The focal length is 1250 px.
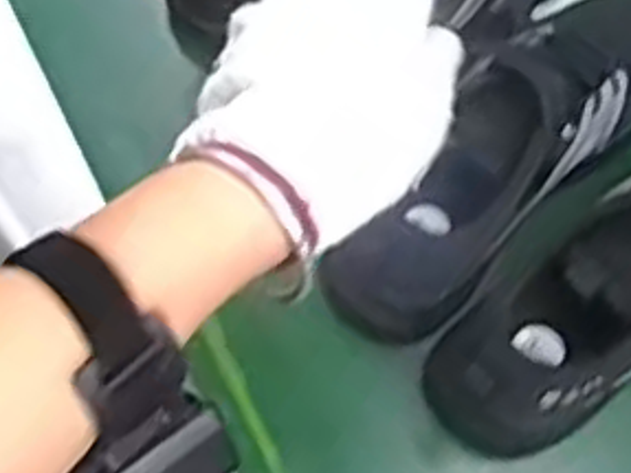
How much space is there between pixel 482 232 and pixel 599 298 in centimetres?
7.7

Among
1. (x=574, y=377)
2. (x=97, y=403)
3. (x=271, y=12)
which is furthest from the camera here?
(x=574, y=377)

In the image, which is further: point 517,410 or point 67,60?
point 67,60

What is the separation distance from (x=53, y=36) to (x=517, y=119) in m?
0.312

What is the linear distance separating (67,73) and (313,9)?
340 millimetres

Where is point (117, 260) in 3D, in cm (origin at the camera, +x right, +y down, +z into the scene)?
(-6.1, 0.7, 38.3)

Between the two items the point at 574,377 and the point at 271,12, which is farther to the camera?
the point at 574,377

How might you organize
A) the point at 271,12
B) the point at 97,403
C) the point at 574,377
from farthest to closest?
the point at 574,377 → the point at 271,12 → the point at 97,403

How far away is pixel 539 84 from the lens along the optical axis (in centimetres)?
63.9

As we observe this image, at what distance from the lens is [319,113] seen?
0.437 meters

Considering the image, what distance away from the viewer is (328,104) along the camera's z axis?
1.441ft

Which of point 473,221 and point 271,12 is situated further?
point 473,221

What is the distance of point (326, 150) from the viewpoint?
434 millimetres

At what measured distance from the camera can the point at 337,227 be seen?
1.399 feet

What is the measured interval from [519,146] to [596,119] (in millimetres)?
64

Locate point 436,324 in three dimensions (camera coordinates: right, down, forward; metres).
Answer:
(0.067, 0.048, 0.698)

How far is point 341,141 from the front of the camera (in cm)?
43.7

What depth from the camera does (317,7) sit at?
0.471 metres

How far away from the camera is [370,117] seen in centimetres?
44.6

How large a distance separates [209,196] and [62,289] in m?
0.054

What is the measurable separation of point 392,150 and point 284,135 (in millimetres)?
41

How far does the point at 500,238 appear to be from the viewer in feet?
2.214

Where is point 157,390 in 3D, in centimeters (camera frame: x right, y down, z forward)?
(-4.8, 4.7, 38.1)
